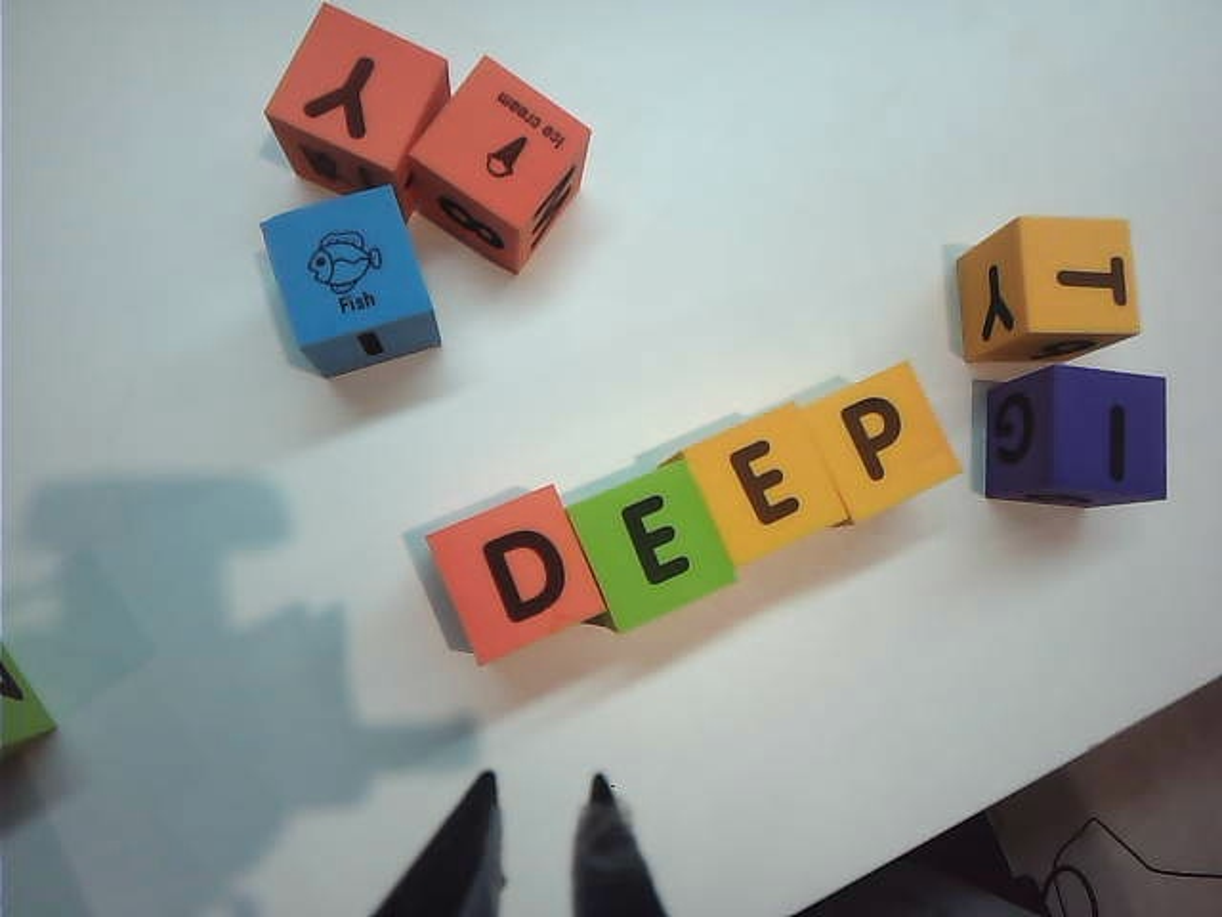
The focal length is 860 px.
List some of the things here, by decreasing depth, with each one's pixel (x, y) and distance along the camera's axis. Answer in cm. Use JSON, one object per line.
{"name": "yellow letter block", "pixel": [1037, 287], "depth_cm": 35.8}
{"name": "blue letter block", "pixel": [1060, 434], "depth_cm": 35.1}
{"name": "yellow letter block", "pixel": [881, 438], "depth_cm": 34.0}
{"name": "yellow letter block", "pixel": [766, 484], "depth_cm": 33.1}
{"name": "red letter block", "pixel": [501, 161], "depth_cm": 33.1}
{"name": "red letter block", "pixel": [348, 107], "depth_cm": 32.4}
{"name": "green letter block", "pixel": [652, 543], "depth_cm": 32.1}
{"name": "blue letter block", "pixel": [346, 270], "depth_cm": 31.7}
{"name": "green letter block", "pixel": [23, 717], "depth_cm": 31.3}
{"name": "red letter block", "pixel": [516, 572], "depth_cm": 31.3}

